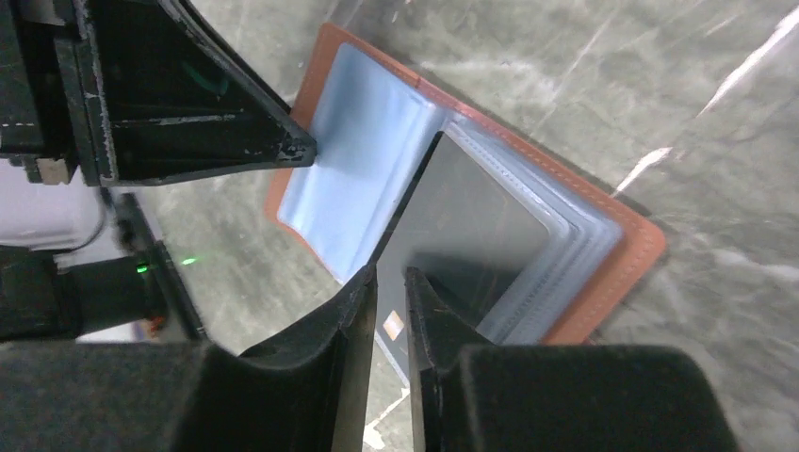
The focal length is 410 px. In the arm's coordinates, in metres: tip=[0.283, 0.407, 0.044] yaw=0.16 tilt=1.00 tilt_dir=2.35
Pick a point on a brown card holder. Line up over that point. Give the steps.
Brown card holder: pixel (617, 268)
Going straight down, the gripper lands at: (436, 264)
Gap right in the picture ≈ 0.069 m
Gap up in the picture ≈ 0.009 m
Picture right, in the arm's axes = (cos(yaw), sin(yaw)) = (cos(0.16), sin(0.16)) = (0.987, 0.159)
Picture up, in the arm's axes = (-sin(yaw), cos(yaw)) = (-0.159, 0.987)
Move = gap right × picture right + gap up × picture up = 0.069 × (0.987, 0.159) + 0.009 × (-0.159, 0.987) = (0.067, 0.020) m
Target = tip + move = (0.283, 0.407) + (0.067, 0.020) = (0.350, 0.427) m
Distance to move = √(0.067² + 0.020²) = 0.070 m
Lined up before the move (within 0.02 m)? 0.070 ≥ 0.02, so no
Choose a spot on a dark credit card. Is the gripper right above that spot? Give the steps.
Dark credit card: pixel (472, 226)
Going straight down, the gripper lands at: (436, 264)
Gap right in the picture ≈ 0.029 m
Gap up in the picture ≈ 0.020 m
Picture right, in the arm's axes = (cos(yaw), sin(yaw)) = (cos(0.16), sin(0.16)) = (0.987, 0.159)
Picture up, in the arm's axes = (-sin(yaw), cos(yaw)) = (-0.159, 0.987)
Move = gap right × picture right + gap up × picture up = 0.029 × (0.987, 0.159) + 0.020 × (-0.159, 0.987) = (0.025, 0.024) m
Target = tip + move = (0.283, 0.407) + (0.025, 0.024) = (0.308, 0.431) m
Distance to move = √(0.025² + 0.024²) = 0.035 m
Lined up (within 0.02 m)? 0.035 ≥ 0.02, so no
